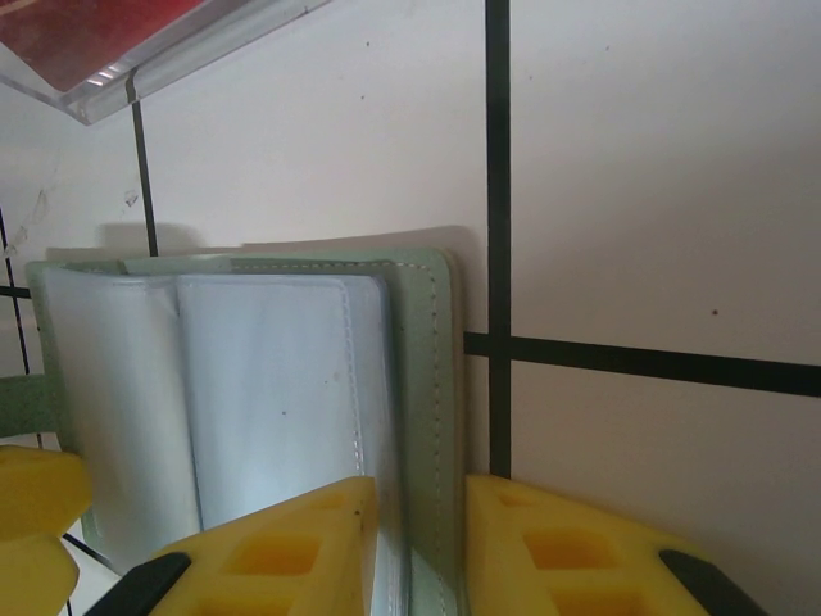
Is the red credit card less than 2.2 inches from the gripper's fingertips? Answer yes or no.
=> no
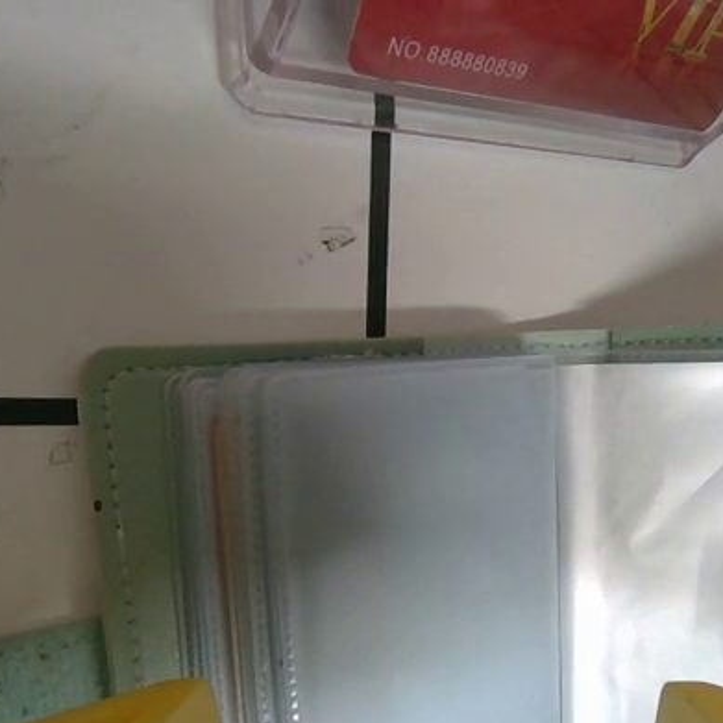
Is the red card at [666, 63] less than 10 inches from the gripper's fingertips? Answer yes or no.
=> yes
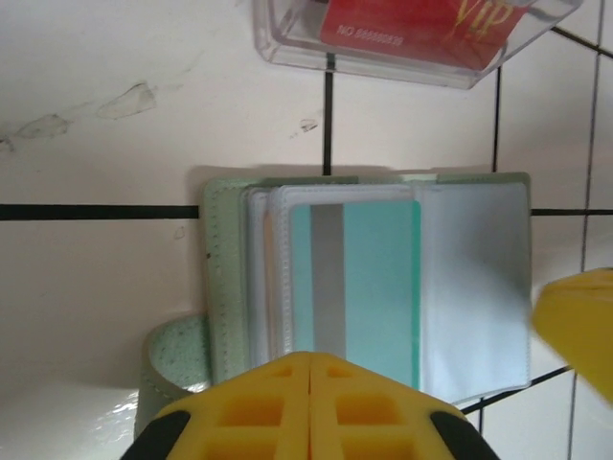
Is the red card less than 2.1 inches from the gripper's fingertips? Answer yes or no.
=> no
